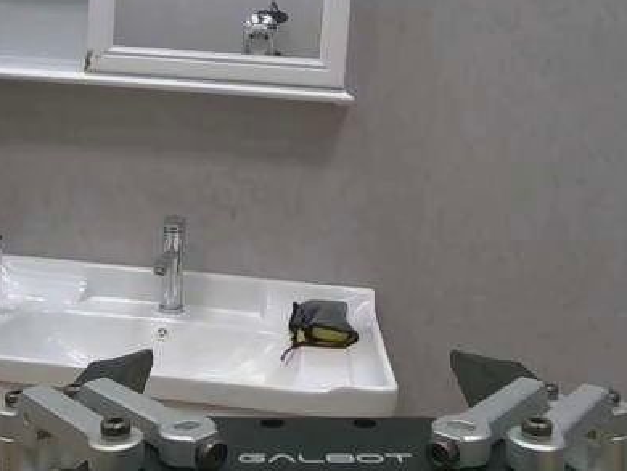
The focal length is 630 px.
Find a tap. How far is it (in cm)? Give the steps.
Pixel: (174, 230)
Edges: (169, 312), (171, 216)
Size in pixels = √((171 − 169)² + (312 − 216)²) = 96 px
Actual size ≈ 19.7 cm
Depth = focal length × actual size ÷ size in pixels = 630 × 19.7 ÷ 96 = 129.3 cm
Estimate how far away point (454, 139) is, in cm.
124.8
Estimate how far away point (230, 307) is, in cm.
129.6
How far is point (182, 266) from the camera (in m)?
1.25
